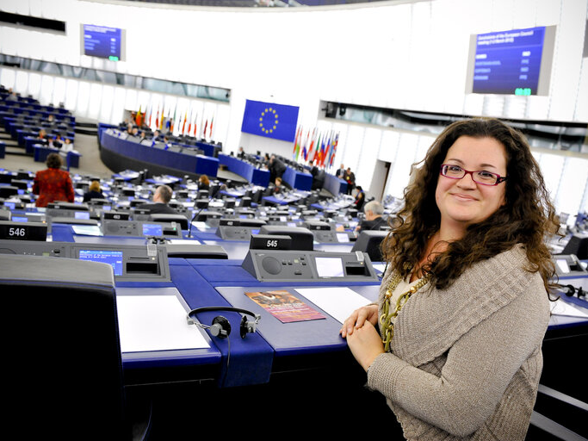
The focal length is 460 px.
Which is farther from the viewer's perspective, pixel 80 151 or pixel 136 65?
pixel 136 65

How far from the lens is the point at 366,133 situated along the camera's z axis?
1522cm

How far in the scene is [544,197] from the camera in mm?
1103

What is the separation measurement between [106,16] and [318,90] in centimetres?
1128

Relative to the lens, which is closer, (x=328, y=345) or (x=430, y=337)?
(x=430, y=337)

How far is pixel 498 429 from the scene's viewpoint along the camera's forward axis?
1.01m

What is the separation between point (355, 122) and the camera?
15.7 metres

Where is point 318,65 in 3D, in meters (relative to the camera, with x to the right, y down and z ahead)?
(0.90, -5.57, 16.46)

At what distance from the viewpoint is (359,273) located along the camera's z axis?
2.13 m

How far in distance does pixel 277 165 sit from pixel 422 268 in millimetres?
13500

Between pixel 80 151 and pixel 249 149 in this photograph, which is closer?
pixel 80 151

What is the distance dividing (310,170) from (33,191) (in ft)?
34.3

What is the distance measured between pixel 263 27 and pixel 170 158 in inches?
298

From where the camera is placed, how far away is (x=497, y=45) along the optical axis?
375 inches

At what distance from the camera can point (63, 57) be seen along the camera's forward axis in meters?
21.3

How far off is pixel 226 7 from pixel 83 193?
15.1 metres

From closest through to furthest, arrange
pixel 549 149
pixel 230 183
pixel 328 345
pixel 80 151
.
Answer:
pixel 328 345 < pixel 549 149 < pixel 230 183 < pixel 80 151

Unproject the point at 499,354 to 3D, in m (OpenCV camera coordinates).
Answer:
(0.41, 0.27, 0.92)

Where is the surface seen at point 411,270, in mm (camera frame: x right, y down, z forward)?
(323, 136, 1249)

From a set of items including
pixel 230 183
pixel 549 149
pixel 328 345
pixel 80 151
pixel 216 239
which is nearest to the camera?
pixel 328 345

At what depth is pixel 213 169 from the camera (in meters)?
14.1

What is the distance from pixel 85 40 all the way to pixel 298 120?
35.3 feet

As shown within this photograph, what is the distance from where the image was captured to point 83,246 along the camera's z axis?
1.66 metres
